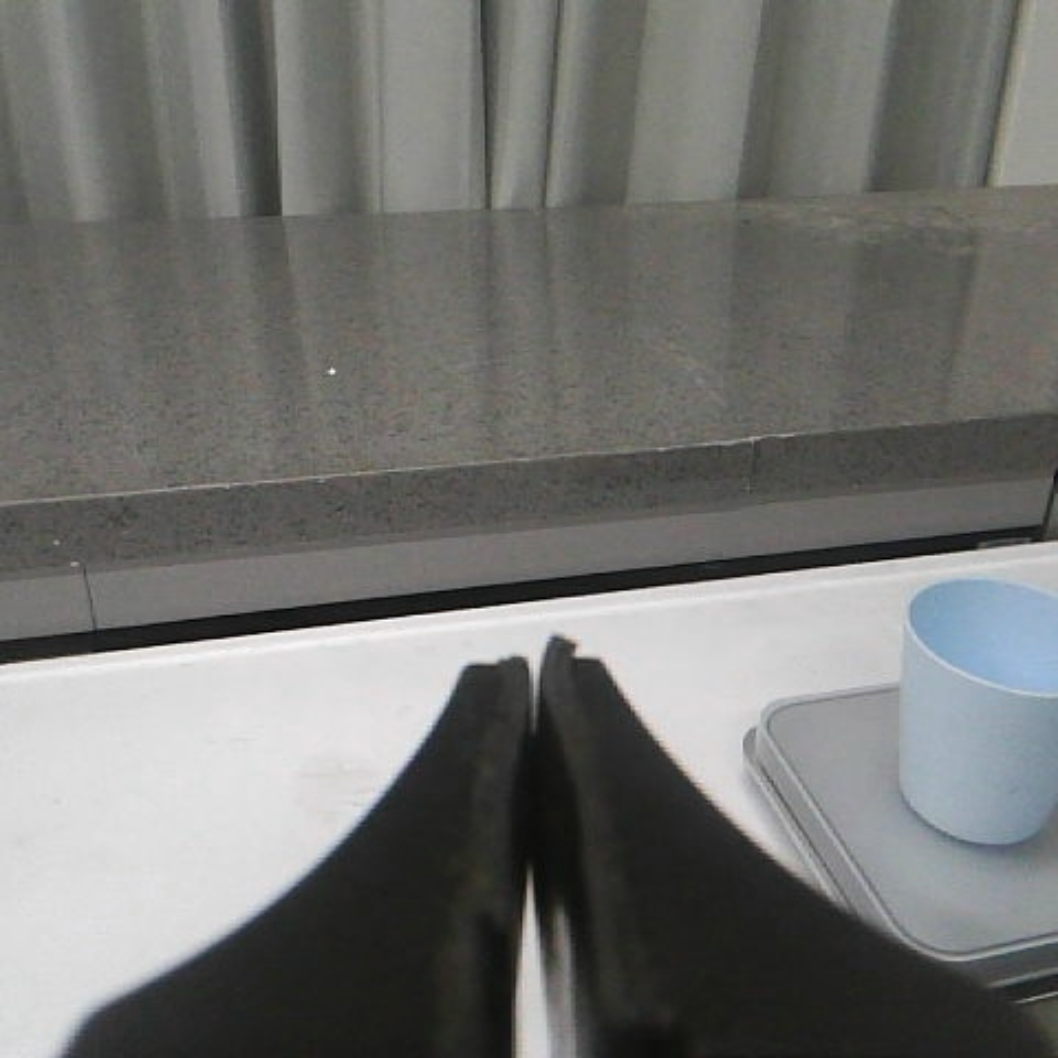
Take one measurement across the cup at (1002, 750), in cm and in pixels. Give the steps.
Physical size ≈ 9.9 cm
Endpoints: (995, 842), (1017, 583)
Size in pixels = √((1017 − 995)² + (842 − 583)²) = 260 px
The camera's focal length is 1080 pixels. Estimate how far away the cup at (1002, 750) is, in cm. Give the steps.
Depth = focal length × physical size / size in pixels = 1080 × 9.9 / 260 = 41.1 cm
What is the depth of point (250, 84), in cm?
107.9
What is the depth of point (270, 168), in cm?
112.9
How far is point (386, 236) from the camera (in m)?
1.052
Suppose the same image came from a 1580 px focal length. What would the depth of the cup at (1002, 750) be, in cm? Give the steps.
Depth = focal length × physical size / size in pixels = 1580 × 9.9 / 260 = 60.2 cm
